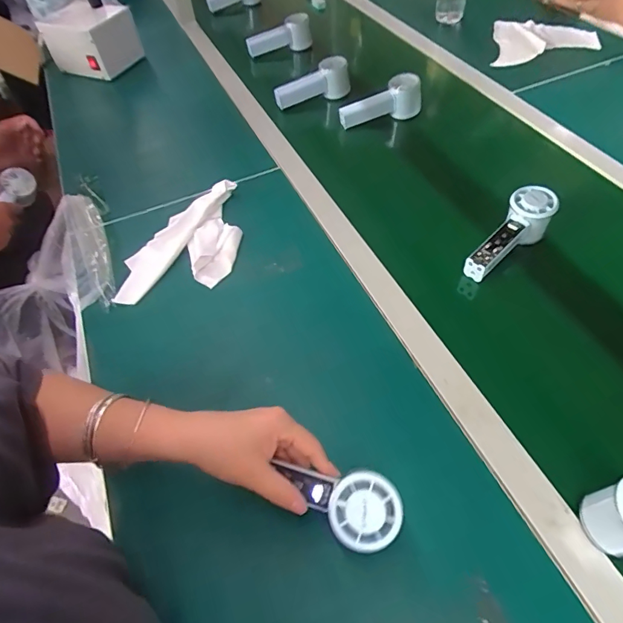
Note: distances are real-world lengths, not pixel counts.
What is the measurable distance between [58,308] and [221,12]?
0.914 metres

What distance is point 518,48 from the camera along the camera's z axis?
0.951 meters

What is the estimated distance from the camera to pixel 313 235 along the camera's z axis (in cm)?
61.7

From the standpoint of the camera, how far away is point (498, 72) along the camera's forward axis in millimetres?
868

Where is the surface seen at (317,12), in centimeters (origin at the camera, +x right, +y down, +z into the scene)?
(1.6, -76.5, 110.6)

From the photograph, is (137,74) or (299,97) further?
(137,74)

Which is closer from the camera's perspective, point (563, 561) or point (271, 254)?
point (563, 561)

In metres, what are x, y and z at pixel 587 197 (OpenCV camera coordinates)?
(0.555, -0.230, 0.869)

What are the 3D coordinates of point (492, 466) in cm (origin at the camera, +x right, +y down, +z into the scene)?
(18.1, 15.5, 43.3)

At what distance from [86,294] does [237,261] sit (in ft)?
0.682

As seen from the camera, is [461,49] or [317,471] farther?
[461,49]

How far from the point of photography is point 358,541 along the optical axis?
1.120ft

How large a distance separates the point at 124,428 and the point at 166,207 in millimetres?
409

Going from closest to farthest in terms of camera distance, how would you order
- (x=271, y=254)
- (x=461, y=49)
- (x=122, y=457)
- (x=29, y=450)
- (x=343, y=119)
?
(x=29, y=450)
(x=122, y=457)
(x=271, y=254)
(x=343, y=119)
(x=461, y=49)

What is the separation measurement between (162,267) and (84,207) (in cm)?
20.0

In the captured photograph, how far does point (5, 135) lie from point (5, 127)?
0.022 m

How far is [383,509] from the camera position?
344 mm

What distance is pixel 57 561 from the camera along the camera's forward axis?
0.833ft

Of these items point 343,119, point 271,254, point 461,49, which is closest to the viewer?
point 271,254

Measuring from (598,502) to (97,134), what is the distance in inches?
45.01

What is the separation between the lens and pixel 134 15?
100.6 centimetres

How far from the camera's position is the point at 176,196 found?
0.684m

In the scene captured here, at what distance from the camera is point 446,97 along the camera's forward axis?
120.2 cm
